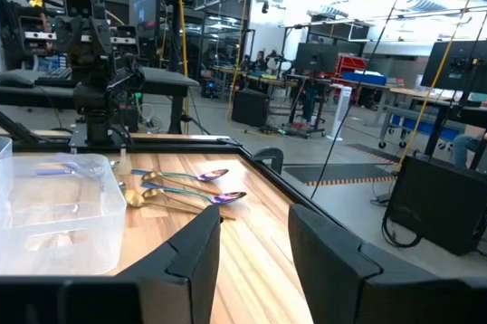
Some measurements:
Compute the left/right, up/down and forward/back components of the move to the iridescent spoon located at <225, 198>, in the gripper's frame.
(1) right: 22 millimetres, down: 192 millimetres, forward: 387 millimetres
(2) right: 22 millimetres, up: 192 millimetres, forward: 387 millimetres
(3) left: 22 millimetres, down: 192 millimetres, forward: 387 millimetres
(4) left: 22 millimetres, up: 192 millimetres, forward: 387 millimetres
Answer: (3)
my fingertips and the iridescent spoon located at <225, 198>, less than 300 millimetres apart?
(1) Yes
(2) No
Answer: (2)
